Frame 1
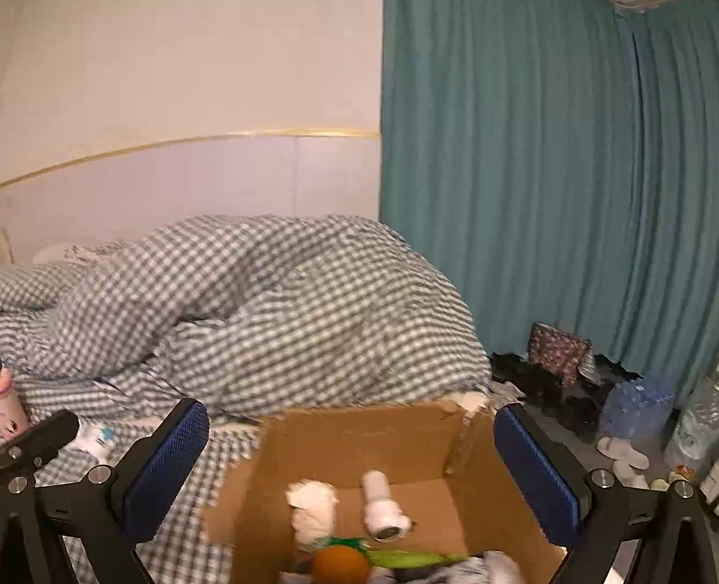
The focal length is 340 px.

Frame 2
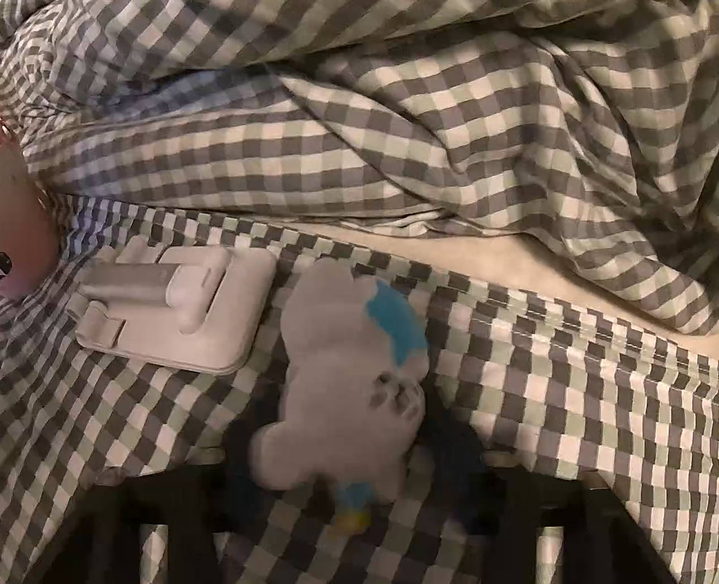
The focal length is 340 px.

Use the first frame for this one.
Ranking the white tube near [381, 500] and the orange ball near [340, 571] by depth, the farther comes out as the white tube.
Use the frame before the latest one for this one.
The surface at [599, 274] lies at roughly 1.68 meters from the camera.
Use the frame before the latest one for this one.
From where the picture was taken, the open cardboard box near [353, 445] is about 0.39 meters away.
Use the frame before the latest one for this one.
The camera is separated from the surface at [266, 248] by 0.57 meters.
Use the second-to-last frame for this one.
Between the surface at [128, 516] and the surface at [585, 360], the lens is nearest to the surface at [128, 516].
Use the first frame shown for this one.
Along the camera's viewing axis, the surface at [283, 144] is 1.24 meters out.
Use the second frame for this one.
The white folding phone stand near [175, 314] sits 0.13 meters from the camera.
